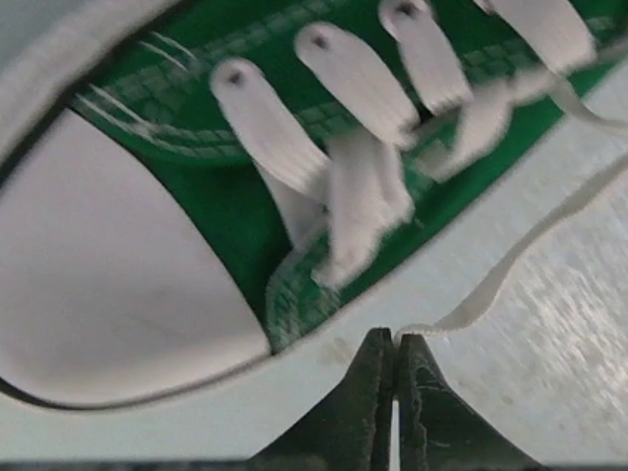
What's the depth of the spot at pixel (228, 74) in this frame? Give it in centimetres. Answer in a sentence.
The depth is 12.3 centimetres.

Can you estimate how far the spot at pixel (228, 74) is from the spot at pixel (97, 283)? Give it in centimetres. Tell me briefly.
Around 6.2 centimetres, point to point.

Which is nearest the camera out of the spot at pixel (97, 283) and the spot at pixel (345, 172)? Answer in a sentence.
The spot at pixel (345, 172) sits closer.

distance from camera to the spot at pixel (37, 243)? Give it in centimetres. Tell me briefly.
14.9 centimetres from the camera.

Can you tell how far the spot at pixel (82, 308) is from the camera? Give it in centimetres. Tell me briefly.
Around 15.8 centimetres.

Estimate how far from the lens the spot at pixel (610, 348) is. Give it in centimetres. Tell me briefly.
24.9 centimetres, roughly.

